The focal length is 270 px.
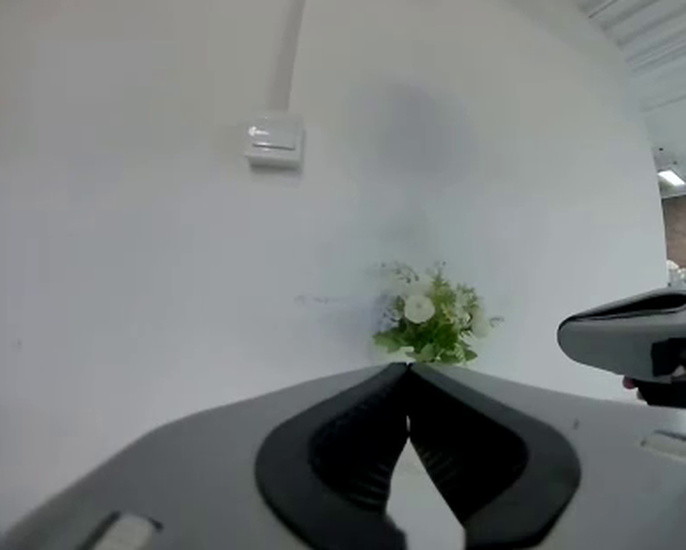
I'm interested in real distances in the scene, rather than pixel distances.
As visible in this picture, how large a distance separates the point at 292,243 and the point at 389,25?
0.552m

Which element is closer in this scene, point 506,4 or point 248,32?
point 248,32

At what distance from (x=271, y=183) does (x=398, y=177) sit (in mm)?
234

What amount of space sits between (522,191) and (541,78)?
1.538ft

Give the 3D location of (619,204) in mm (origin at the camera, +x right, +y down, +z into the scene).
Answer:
(1066, -249, 663)

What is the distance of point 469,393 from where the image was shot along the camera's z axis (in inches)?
3.11

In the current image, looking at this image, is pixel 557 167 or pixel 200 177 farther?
pixel 557 167

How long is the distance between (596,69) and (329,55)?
1326 millimetres

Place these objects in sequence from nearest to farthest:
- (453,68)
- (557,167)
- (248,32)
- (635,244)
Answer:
(248,32), (453,68), (557,167), (635,244)

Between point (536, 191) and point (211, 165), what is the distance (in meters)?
0.744

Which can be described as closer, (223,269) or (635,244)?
(223,269)

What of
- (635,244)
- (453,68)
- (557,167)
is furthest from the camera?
(635,244)

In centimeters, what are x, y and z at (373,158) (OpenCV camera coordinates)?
(5.3, -22.0, 46.9)

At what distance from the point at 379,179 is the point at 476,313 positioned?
29.6 centimetres

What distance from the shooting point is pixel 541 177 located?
560mm

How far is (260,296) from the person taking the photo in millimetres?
443

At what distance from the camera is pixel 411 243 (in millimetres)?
490

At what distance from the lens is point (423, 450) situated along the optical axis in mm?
99

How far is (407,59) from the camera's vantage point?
18.49 inches

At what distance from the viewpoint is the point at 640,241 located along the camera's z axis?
71.2 cm

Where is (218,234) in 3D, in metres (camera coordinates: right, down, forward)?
(-0.203, -0.061, 0.426)

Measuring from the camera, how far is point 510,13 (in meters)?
0.535

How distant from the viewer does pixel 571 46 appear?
61.2 centimetres
